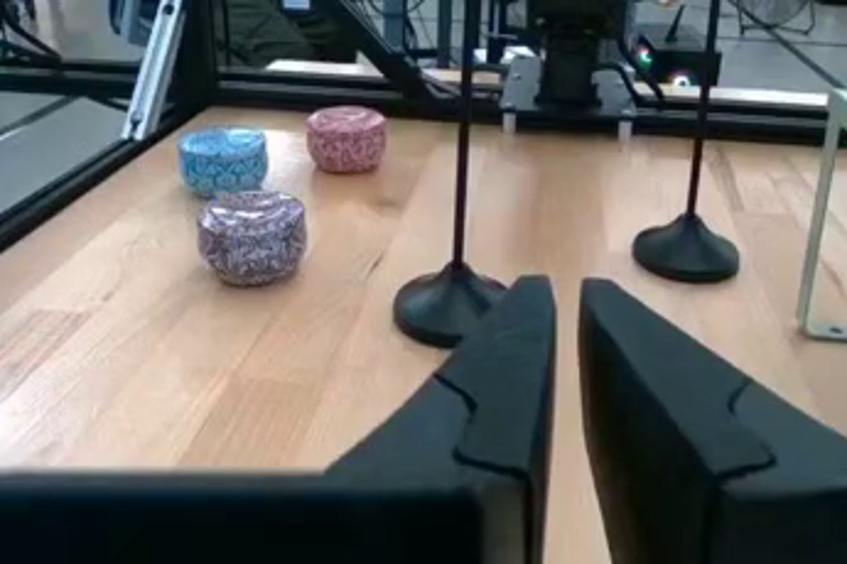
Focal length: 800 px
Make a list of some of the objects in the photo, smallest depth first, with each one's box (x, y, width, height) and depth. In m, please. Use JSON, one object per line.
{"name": "purple speckled round container", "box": [199, 191, 108, 96], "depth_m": 0.447}
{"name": "blue speckled round container", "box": [179, 128, 89, 68], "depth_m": 0.559}
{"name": "purple speckled round container", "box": [307, 105, 81, 69], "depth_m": 0.615}

